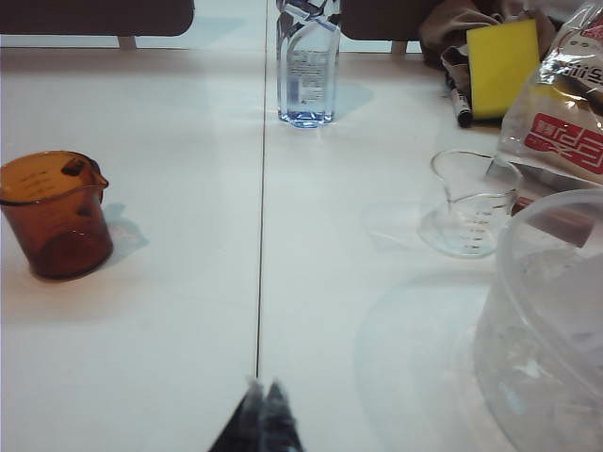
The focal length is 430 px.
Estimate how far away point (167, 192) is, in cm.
34.8
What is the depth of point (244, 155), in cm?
40.0
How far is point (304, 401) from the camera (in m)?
0.21
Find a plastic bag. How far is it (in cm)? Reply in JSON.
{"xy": [551, 131], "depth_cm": 34.1}
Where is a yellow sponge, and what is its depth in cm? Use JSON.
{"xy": [503, 51], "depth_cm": 46.0}
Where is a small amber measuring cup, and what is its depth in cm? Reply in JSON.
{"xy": [73, 249], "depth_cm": 26.1}
